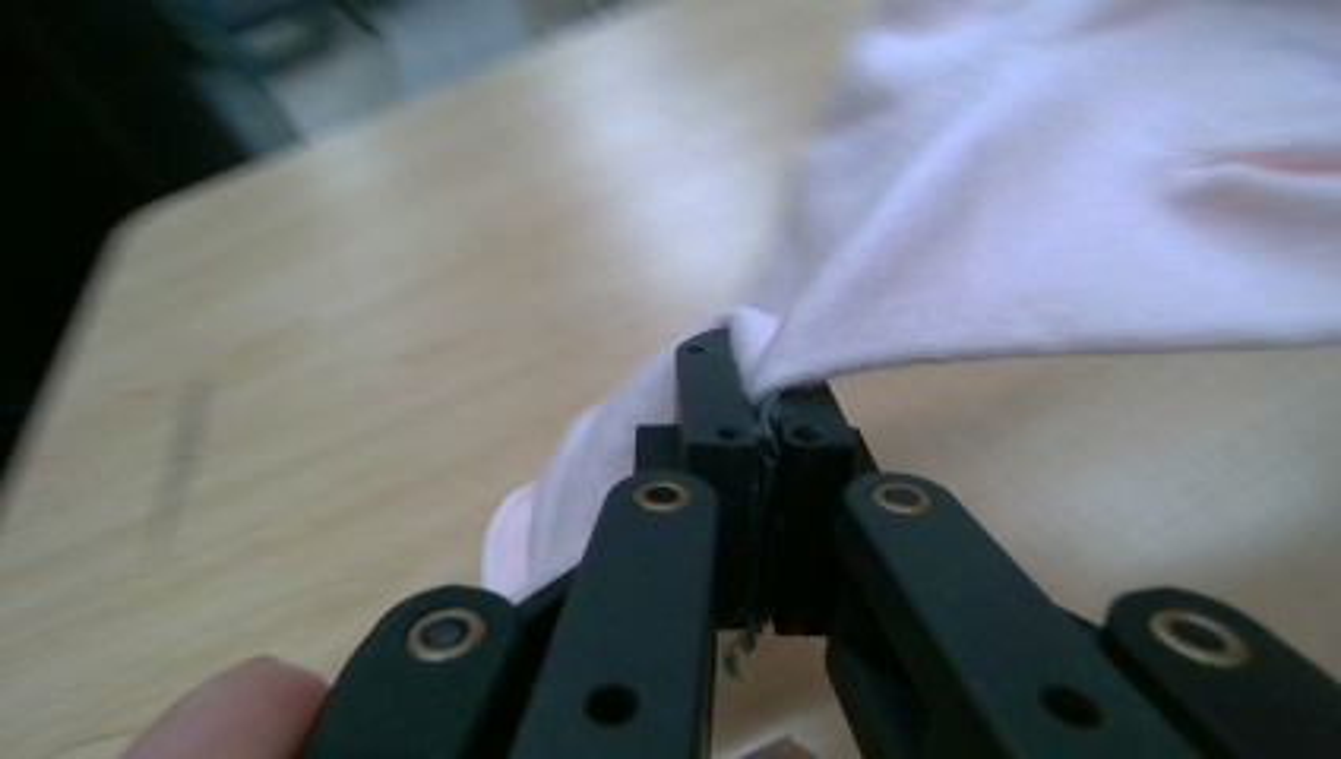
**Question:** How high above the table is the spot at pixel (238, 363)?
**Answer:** Its height is 0.0 centimetres.

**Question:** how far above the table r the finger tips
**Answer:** I'd estimate 7.3 centimetres.

